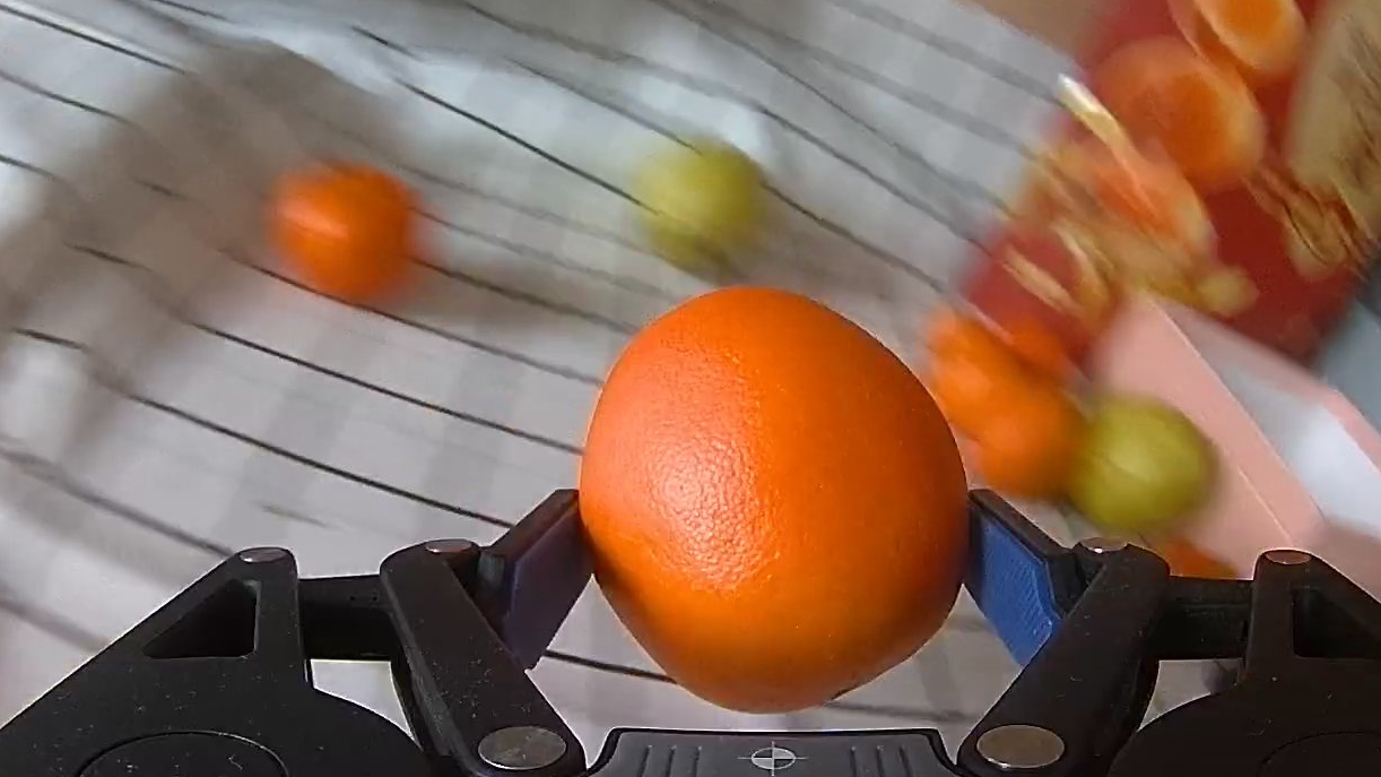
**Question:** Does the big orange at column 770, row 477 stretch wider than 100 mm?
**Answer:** No

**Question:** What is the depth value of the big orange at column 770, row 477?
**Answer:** Roughly 11.2 cm.

